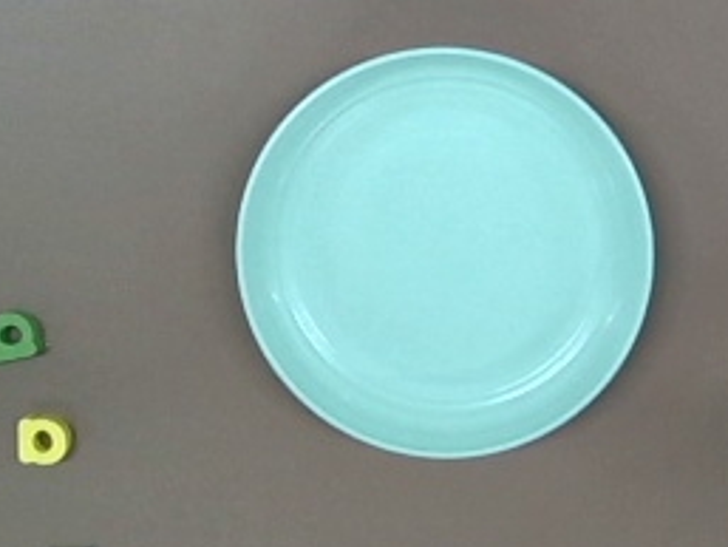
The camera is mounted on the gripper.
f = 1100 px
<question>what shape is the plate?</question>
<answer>the plate is round.</answer>
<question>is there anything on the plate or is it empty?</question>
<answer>the plate is empty.</answer>
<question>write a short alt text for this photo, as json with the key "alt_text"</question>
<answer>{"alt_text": "a turquoise plate on a grey-brown surface, with a small green piece and a small yellow piece at the left"}</answer>
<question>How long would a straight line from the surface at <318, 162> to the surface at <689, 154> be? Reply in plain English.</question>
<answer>About 18.1 cm.</answer>
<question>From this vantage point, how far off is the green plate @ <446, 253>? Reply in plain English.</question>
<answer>54.1 cm or so.</answer>
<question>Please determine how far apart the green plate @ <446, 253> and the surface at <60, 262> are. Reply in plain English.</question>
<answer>My estimate is 19.5 cm.</answer>
